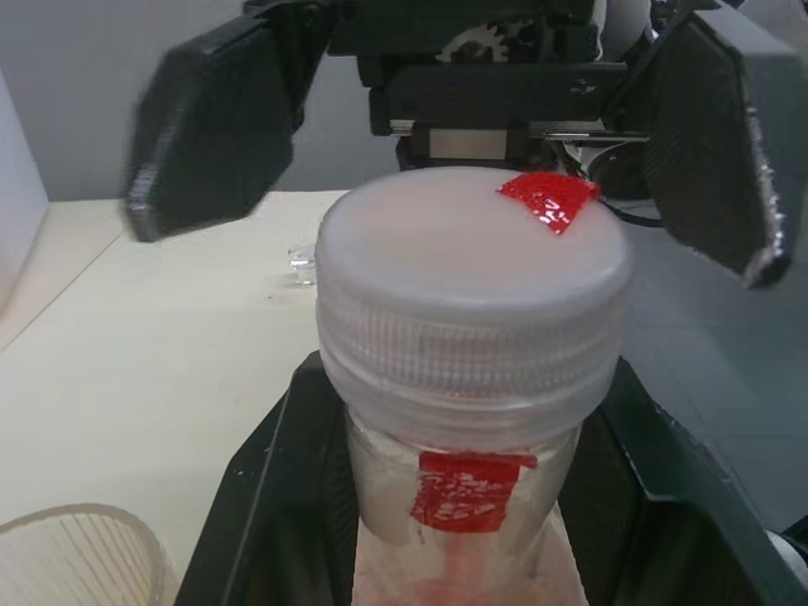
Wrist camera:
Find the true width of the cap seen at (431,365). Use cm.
The real-world width of the cap seen at (431,365) is close to 3.5 centimeters.
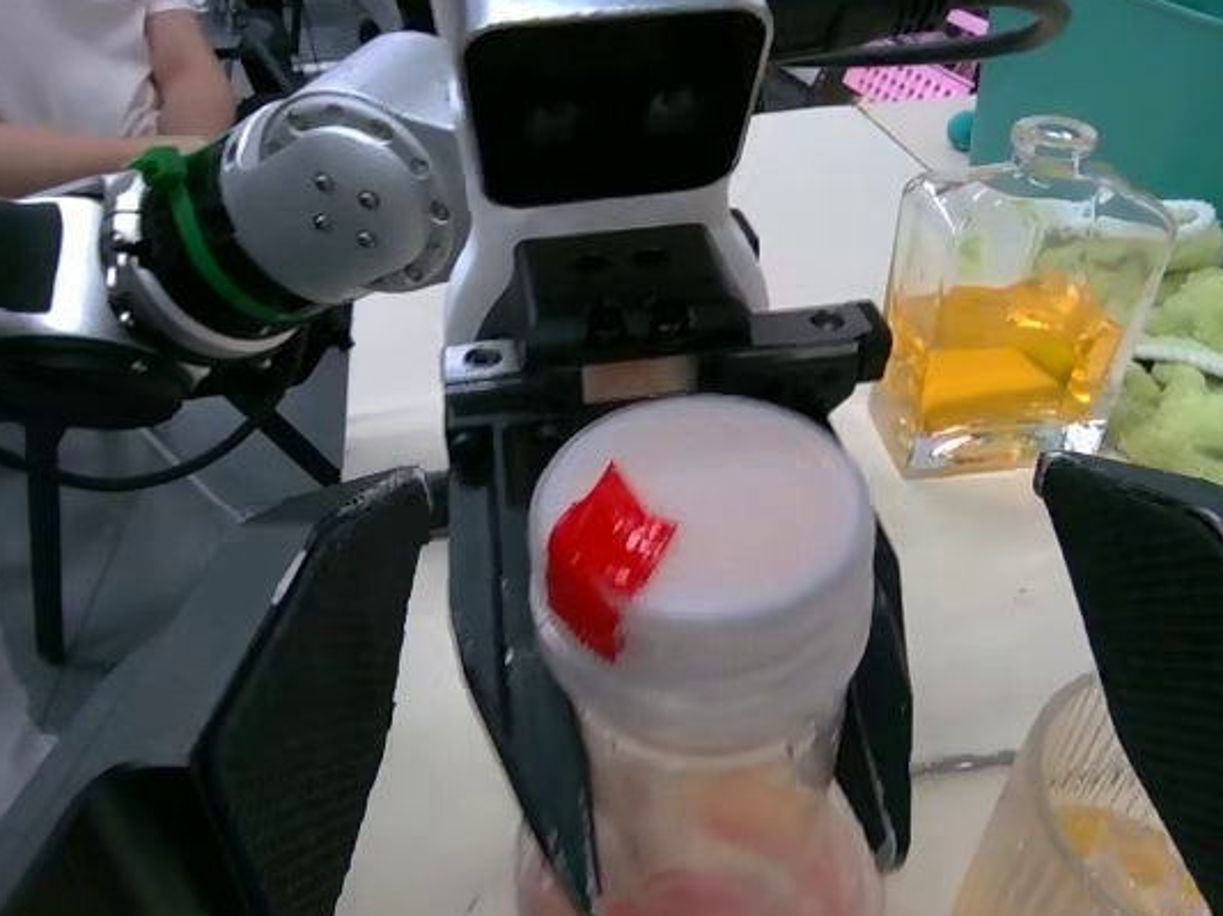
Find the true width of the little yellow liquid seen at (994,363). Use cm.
The real-world width of the little yellow liquid seen at (994,363) is close to 9.7 centimeters.
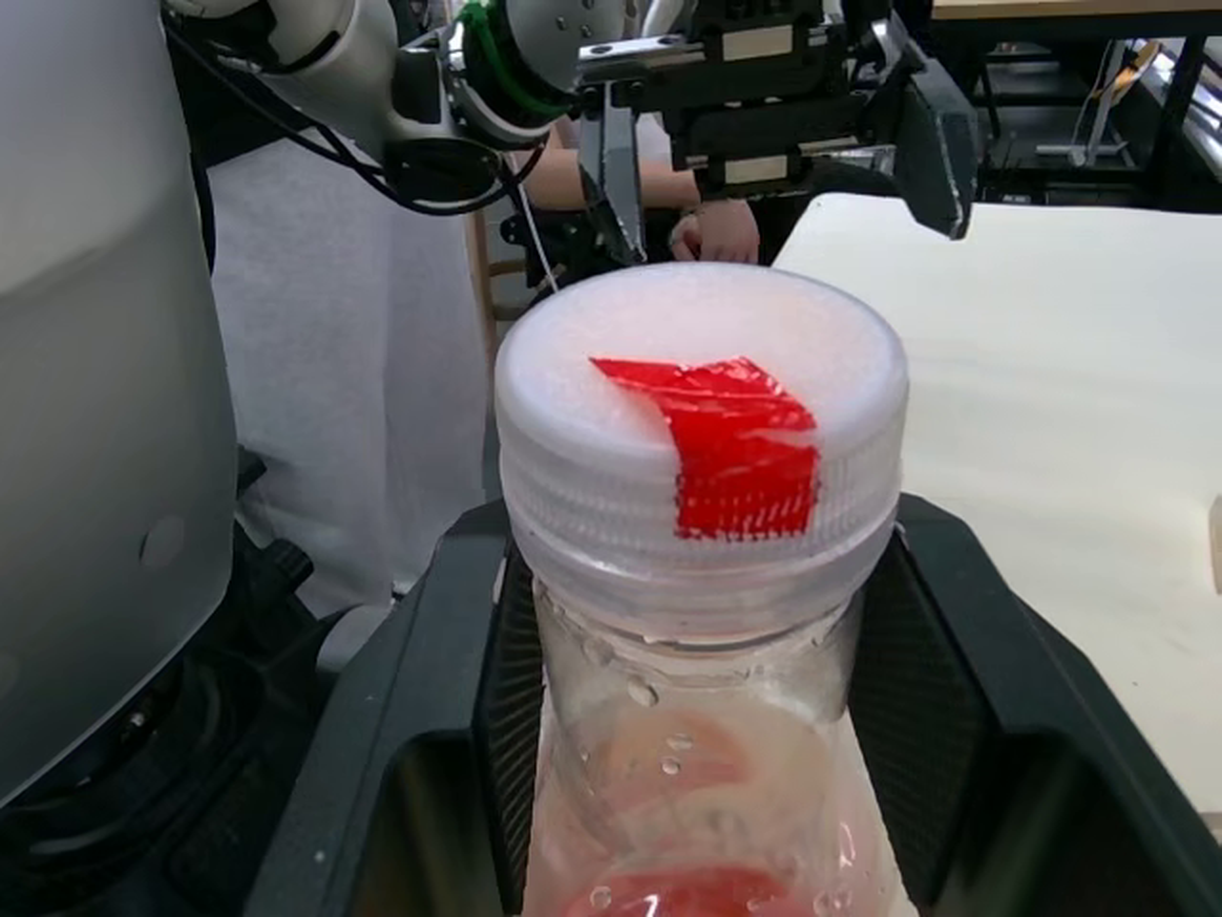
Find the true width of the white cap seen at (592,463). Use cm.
The real-world width of the white cap seen at (592,463) is close to 3.4 centimeters.
